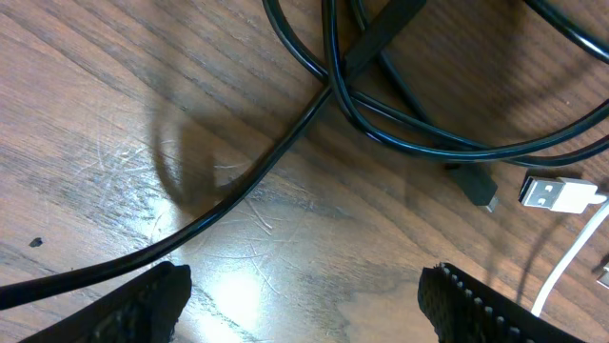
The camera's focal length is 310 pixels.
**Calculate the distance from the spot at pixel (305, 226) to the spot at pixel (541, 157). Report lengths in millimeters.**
97 mm.

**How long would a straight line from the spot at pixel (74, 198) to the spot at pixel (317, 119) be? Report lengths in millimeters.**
91 mm.

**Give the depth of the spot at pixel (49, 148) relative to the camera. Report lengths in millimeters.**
104 mm.

